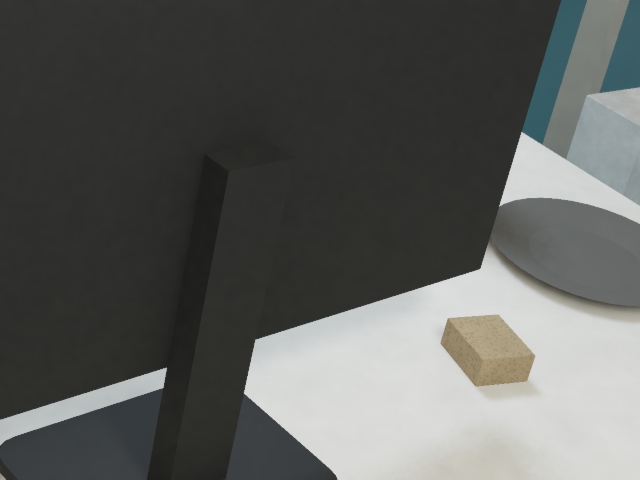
Camera distance of the box at x=487, y=350?
Answer: 120.2cm.
closer to camera: the plate at x=573, y=247 or pixel x=94, y=100?
Answer: Pixel x=94, y=100 is nearer the lens.
Pixel x=474, y=101 is how far from the camera?
Answer: It's roughly 103.1cm from the lens.
Pixel x=84, y=281 vs pixel x=254, y=355: is the first one farther from the camera?
Answer: no
